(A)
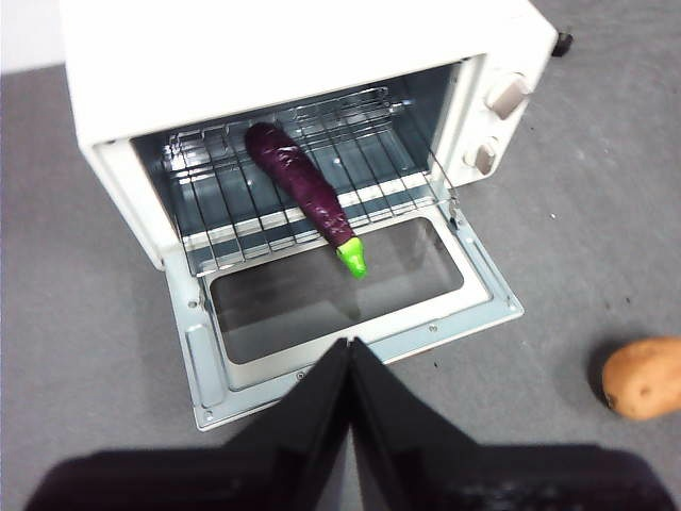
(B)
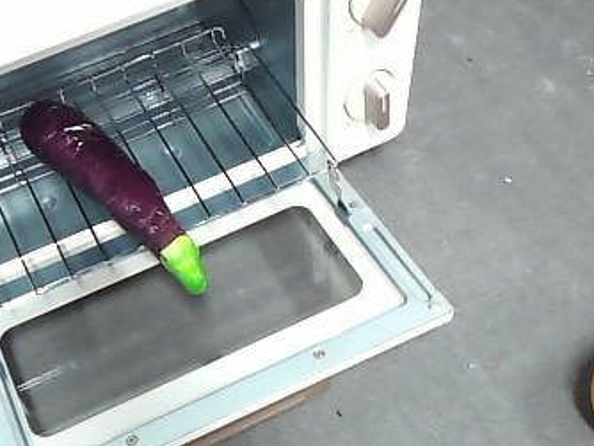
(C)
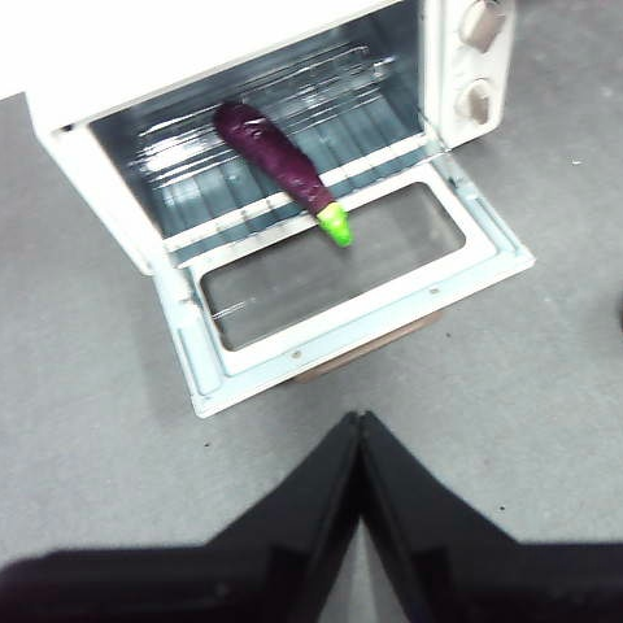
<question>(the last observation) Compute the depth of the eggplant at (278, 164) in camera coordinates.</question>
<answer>46.2 cm.</answer>
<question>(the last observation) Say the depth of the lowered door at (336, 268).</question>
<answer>55.1 cm.</answer>
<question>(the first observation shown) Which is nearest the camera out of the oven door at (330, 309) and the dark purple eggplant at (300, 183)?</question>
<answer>The dark purple eggplant.</answer>
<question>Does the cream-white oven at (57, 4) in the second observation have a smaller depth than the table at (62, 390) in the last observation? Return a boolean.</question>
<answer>True</answer>
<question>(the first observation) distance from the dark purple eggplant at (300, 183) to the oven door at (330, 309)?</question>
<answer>13.6 cm.</answer>
